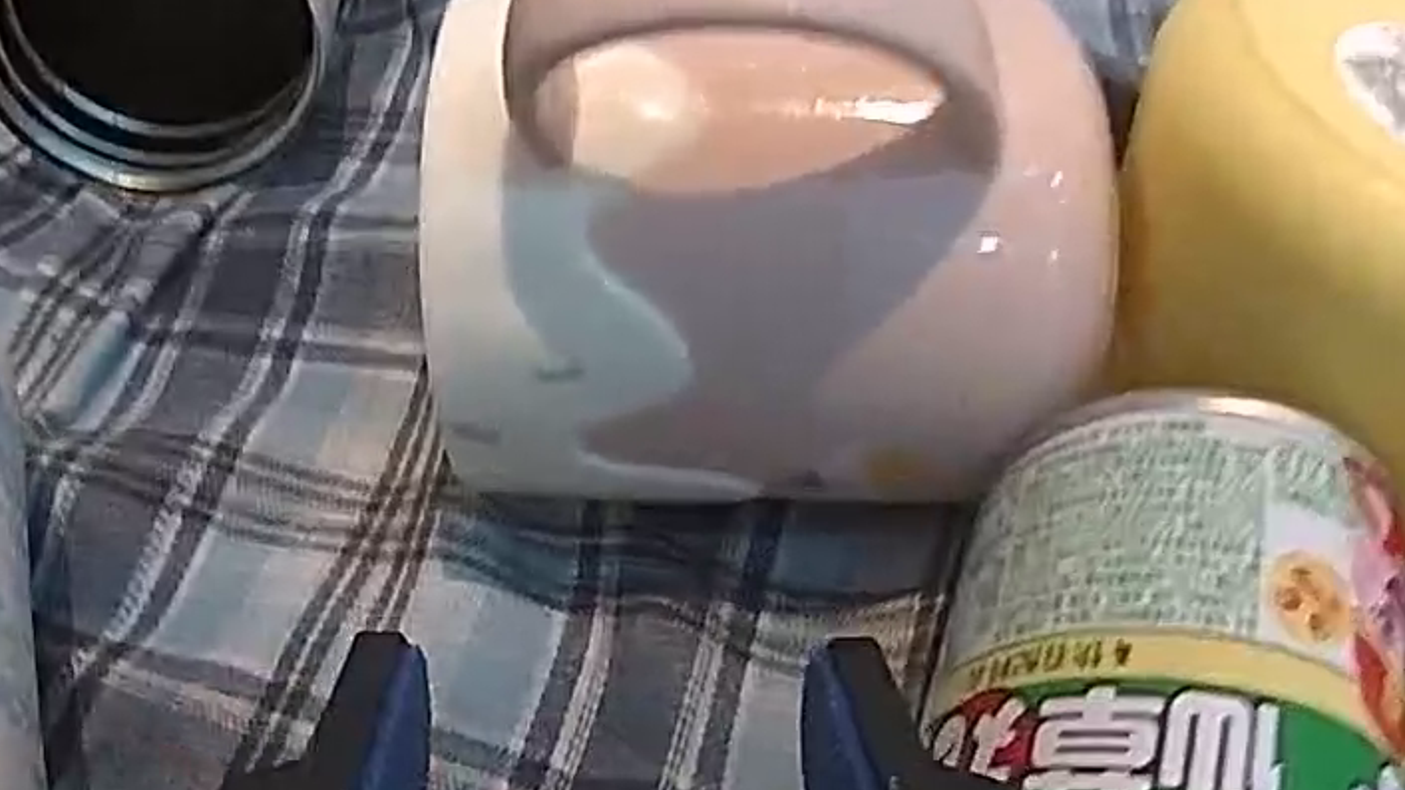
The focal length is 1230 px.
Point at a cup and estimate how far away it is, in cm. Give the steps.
Pixel: (765, 197)
Endpoints: (420, 202), (1113, 202)
Size in pixels = 1113 - 420 = 693 px
True size: about 8.8 cm
Depth = focal length * true size / size in pixels = 1230 * 8.8 / 693 = 15.6 cm
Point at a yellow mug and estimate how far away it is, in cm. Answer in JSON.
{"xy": [1384, 197], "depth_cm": 12.2}
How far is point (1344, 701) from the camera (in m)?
0.11
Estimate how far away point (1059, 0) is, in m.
0.26
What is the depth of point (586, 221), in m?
0.15
